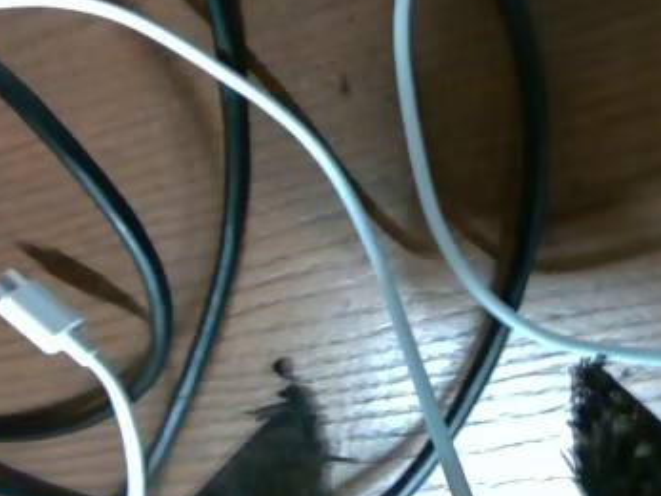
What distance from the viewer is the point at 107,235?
0.515ft

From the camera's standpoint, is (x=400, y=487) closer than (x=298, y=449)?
No

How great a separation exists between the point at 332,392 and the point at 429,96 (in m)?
0.07

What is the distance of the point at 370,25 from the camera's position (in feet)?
0.42

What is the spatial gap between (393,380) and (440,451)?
0.02m

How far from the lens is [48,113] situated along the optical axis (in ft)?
0.50

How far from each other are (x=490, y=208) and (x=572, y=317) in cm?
2.9

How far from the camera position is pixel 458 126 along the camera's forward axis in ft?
0.41

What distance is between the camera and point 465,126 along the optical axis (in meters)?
0.12

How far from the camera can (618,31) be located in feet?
0.36

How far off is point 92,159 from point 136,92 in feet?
0.06

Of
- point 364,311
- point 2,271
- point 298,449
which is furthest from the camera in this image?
point 2,271

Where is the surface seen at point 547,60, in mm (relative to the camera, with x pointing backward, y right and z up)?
(-117, 43, 38)

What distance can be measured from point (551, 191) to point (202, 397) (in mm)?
97

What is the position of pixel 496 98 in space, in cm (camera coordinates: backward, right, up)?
(-12.1, 3.4, 3.1)

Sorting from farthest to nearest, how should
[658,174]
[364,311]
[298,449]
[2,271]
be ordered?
[2,271]
[364,311]
[658,174]
[298,449]

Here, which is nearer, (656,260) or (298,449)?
(298,449)

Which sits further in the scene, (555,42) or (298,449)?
(555,42)

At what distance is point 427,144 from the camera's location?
0.13m

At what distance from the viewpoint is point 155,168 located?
149 millimetres

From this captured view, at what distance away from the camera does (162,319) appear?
0.497ft

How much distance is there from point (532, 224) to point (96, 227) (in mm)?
102

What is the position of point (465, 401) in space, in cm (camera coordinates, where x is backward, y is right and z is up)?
(-13.4, 3.0, -3.4)
